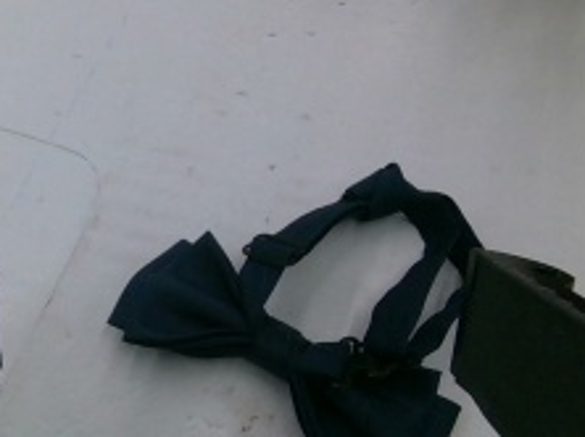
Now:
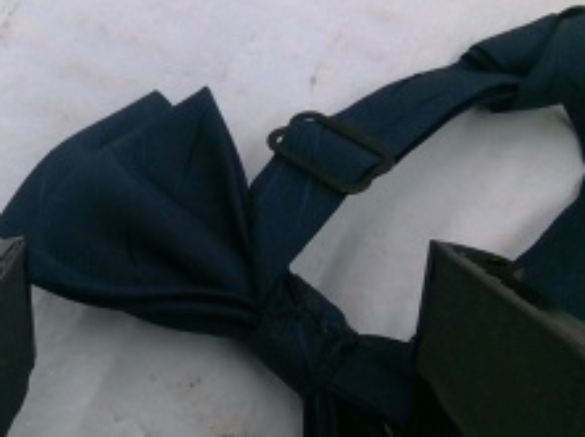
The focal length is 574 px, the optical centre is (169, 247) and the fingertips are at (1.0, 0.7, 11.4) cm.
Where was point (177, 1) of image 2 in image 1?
[186, 192]
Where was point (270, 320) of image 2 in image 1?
[259, 338]
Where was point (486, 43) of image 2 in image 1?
[351, 187]
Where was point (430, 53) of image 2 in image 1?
[329, 196]
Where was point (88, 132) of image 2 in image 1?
[150, 265]
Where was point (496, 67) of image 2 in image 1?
[356, 197]
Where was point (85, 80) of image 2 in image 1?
[143, 239]
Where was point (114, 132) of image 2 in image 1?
[164, 262]
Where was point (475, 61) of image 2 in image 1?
[347, 197]
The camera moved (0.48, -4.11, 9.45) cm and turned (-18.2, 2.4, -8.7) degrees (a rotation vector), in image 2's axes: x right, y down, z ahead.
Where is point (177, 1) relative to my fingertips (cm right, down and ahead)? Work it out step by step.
Same point in image 1: (186, 192)
Lens distortion: small
With the camera's turn undone = (186, 192) rotated by (18.2, -2.4, 8.7) degrees = (186, -2)
Parallax in x = 186 - 177 = 9 px, too small to triangulate
Estimated depth: about 13.4 cm
Right of the camera = (x - centre x) * depth / focal length = (177 - 169) * 13.4 / 574 = 0.2 cm
Down from the camera = (y - centre y) * depth / focal length = (1 - 247) * 13.4 / 574 = -5.7 cm
Offset = (right, down, depth) - fingertips = (0.2, -5.7, 13.4) - (1.0, 0.7, 11.4) = (-0.8, -6.4, 2.0) cm
Would the fingertips close on that exact spot? no
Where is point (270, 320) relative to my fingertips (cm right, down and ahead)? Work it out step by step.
Same point in image 1: (259, 338)
Lens distortion: small
With the camera's turn undone = (259, 338) rotated by (18.2, -2.4, 8.7) degrees = (233, 166)
Parallax in y = 166 - 320 = -154 px
Pixels from centre = 166 - 247 = -81 px
Depth = (focal length * move down - pixels from centre * move ahead) / parallax = (574 * (-4.11) - (-81) * 9.45) / (-154) = (-2359.14 - (-765.45)) / (-154) = -1593.69 / (-154) = 10.3 cm
Right of the camera = (x - centre x) * depth / focal length = (270 - 169) * 10.3 / 574 = 1.8 cm
Down from the camera = (y - centre y) * depth / focal length = (320 - 247) * 10.3 / 574 = 1.3 cm
Offset = (right, down, depth) - fingertips = (1.8, 1.3, 10.3) - (1.0, 0.7, 11.4) = (0.8, 0.6, -1.1) cm
Would the fingertips close on that exact spot? yes
